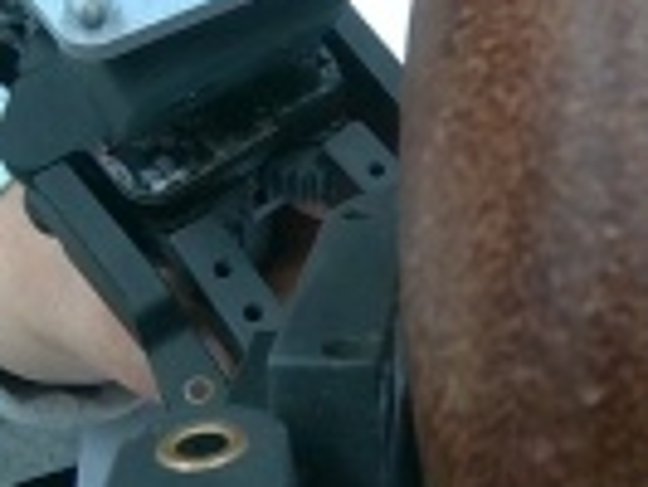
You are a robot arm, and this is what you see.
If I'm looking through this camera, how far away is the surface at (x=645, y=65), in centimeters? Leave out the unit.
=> 5.6
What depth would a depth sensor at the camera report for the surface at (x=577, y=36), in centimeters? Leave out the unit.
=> 5.7
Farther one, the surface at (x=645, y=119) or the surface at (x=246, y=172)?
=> surface at (x=246, y=172)
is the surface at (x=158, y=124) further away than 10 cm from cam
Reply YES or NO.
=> YES
